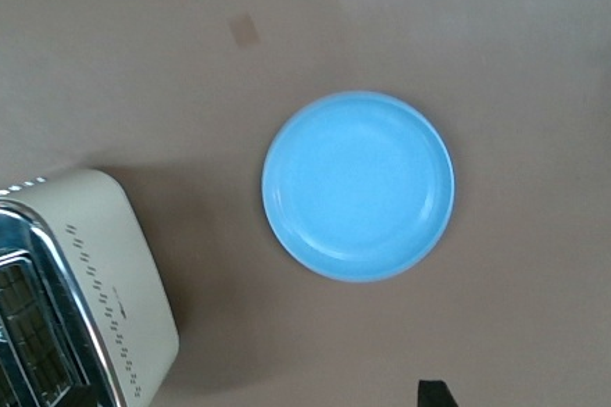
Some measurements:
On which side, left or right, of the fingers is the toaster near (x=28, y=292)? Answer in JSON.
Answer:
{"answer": "left"}
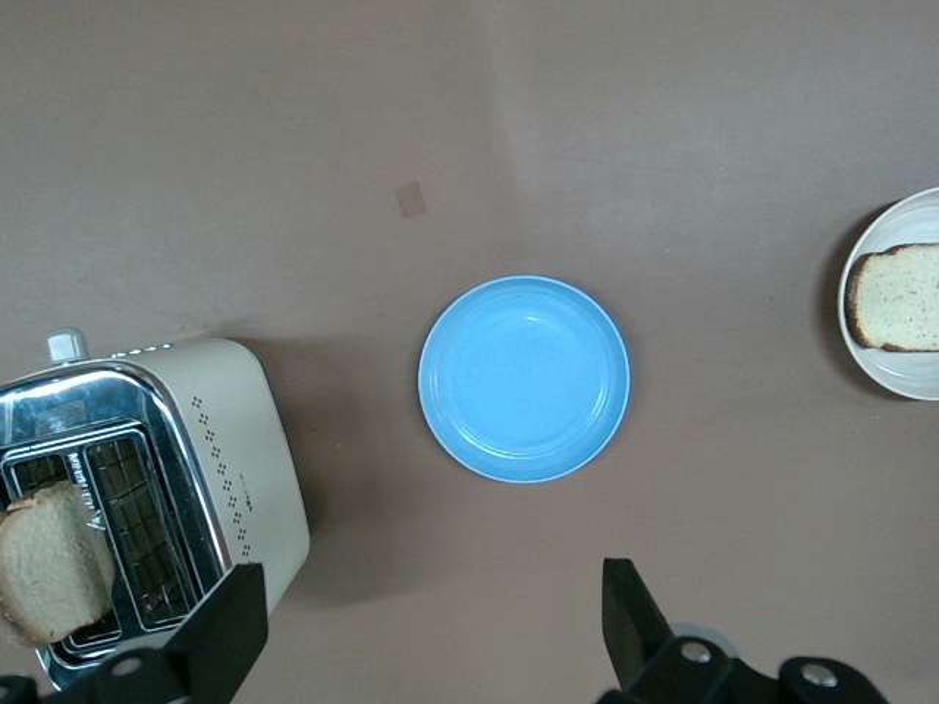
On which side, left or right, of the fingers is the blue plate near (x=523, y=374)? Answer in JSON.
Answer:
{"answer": "right"}
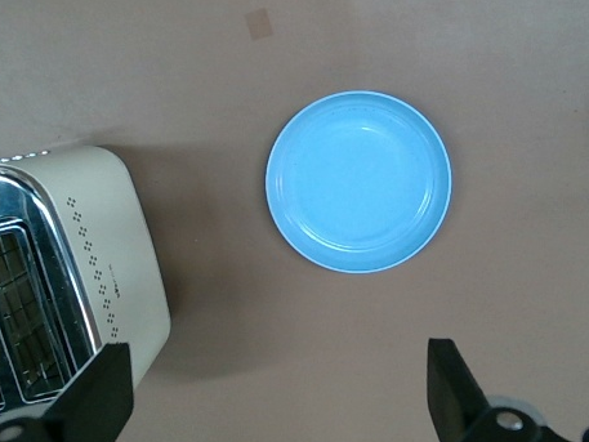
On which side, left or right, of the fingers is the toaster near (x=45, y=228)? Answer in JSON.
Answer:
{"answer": "left"}
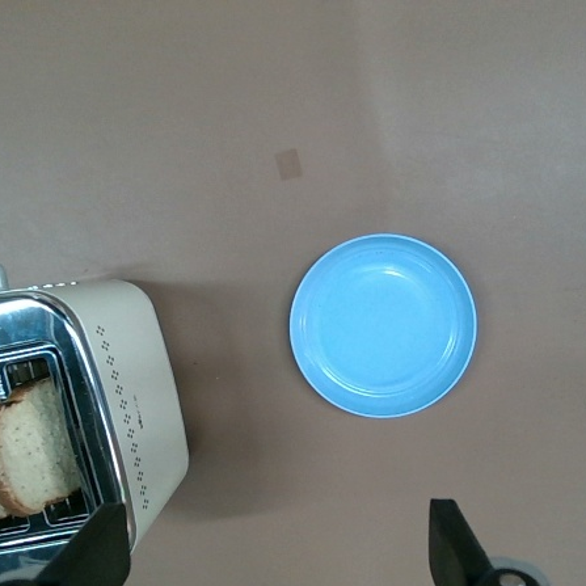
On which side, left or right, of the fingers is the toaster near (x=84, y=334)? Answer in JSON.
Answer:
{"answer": "left"}
